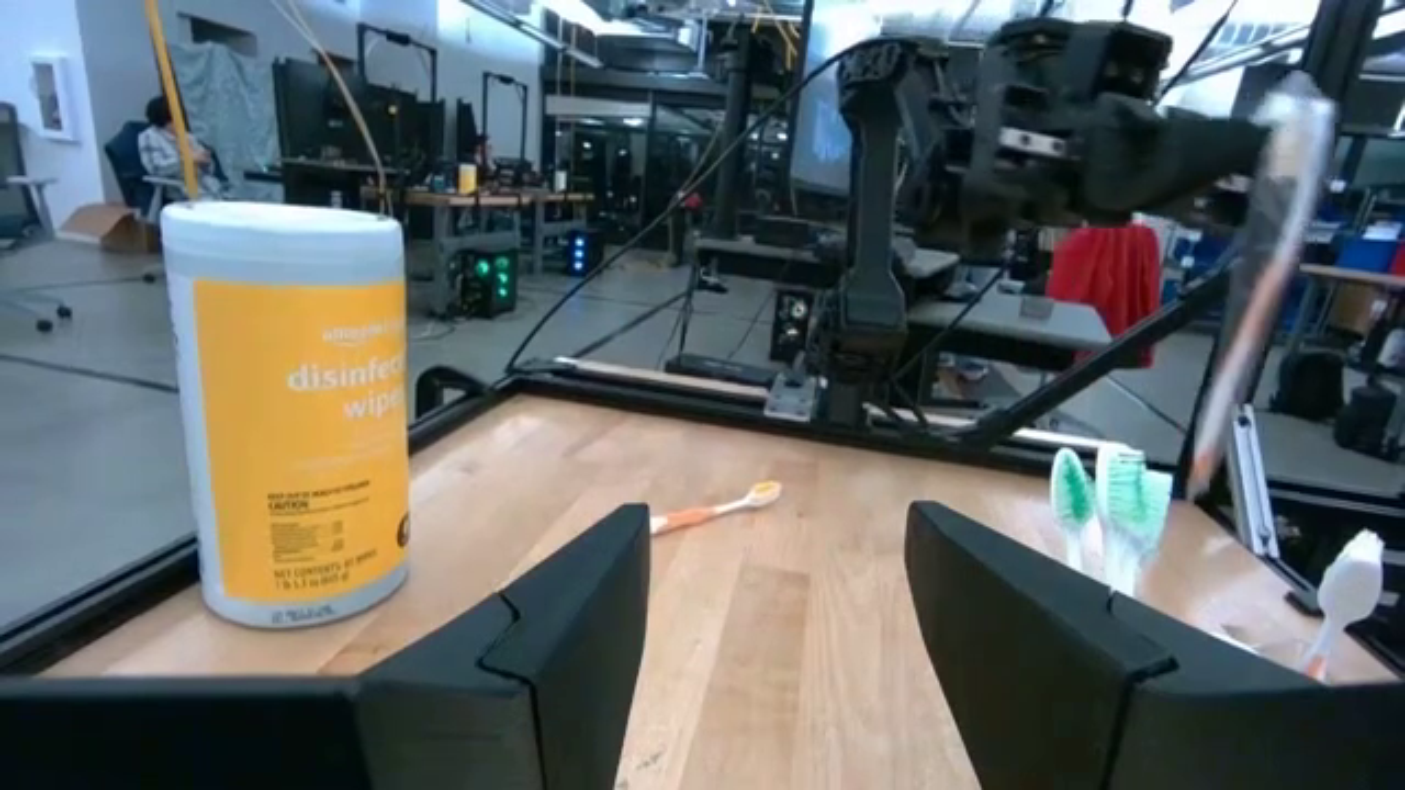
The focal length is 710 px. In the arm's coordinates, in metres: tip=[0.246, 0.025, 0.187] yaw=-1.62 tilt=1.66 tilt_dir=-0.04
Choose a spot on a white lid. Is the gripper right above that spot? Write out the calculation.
White lid: at (304, 238)
Spot straight below the gripper: below the image
Error right in the image ≈ -0.199 m
Error up in the image ≈ 0.231 m
Image right, in the arm's axes = (cos(yaw), sin(yaw)) = (cos(-1.62), sin(-1.62)) = (-0.049, -0.999)
Image up, in the arm's axes = (-sin(yaw), cos(yaw)) = (0.999, -0.049)
Move = error right * image right + error up * image up = -0.199 * (-0.049, -0.999) + 0.231 * (0.999, -0.049) = (0.241, 0.187) m
New position = tip + move = (0.246, 0.025) + (0.241, 0.187) = (0.487, 0.212) m
Distance to move = sqrt(0.241^2 + 0.187^2) = 0.305 m
Lined up (within 0.02 m)? 0.305 >= 0.02, so no
